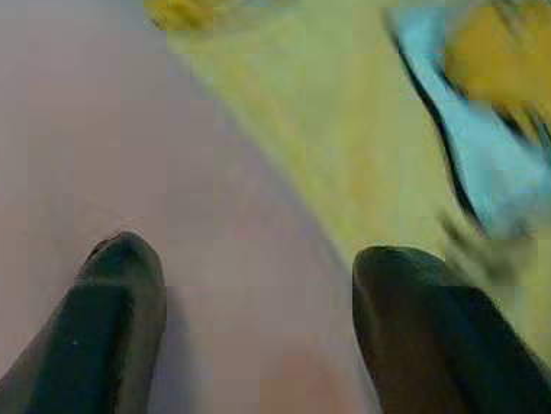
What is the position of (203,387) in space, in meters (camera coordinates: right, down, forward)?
(-0.013, 0.033, 0.105)

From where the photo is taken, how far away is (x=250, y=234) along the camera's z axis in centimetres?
13.5

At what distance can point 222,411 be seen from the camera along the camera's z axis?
0.10 meters

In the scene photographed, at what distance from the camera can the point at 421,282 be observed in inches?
3.30

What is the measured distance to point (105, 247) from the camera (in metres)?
0.10

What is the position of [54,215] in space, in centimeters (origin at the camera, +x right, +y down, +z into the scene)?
(-4.6, 0.2, 11.8)

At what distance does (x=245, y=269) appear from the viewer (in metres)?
0.13

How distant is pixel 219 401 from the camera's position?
103 millimetres

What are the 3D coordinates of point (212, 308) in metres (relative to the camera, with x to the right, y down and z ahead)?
(-0.013, 0.020, 0.117)

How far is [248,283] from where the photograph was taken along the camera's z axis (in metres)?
0.12

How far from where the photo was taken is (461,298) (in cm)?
7.8

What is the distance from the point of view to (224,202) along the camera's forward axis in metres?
0.14
